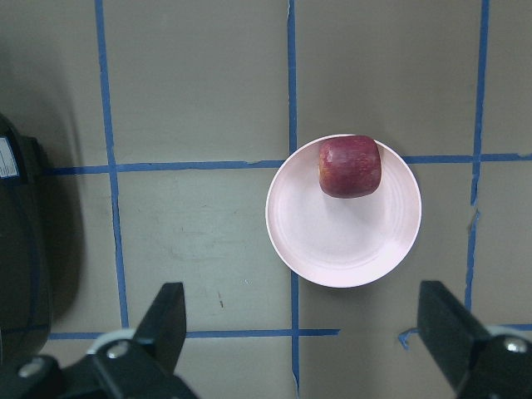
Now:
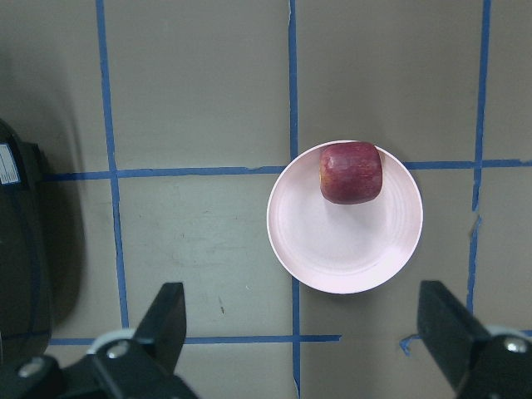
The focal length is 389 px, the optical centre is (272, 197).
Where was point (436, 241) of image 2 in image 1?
[435, 235]
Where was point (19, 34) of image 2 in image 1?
[17, 28]
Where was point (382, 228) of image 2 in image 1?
[381, 222]
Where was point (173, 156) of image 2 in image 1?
[172, 150]
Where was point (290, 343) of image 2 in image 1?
[289, 337]
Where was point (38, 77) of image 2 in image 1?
[37, 71]
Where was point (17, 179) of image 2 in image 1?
[15, 173]
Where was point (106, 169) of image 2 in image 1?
[105, 163]
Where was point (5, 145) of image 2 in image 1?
[4, 139]
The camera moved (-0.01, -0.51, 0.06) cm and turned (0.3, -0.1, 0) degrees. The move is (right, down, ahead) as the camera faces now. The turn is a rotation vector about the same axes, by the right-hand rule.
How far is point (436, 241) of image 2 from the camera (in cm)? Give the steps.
In image 1: (435, 235)
Lens distortion: small
Corrected for the turn = (435, 235) rotated by (-0.3, 0.1, 0) degrees = (436, 237)
Parallax in y = 237 - 241 = -4 px, too small to triangulate
Depth ≈ 52.3 cm
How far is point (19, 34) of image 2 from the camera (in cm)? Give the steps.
In image 1: (17, 28)
Lens distortion: small
Corrected for the turn = (17, 28) rotated by (-0.3, 0.1, 0) degrees = (19, 31)
Parallax in y = 31 - 34 = -3 px, too small to triangulate
Depth ≈ 48.9 cm
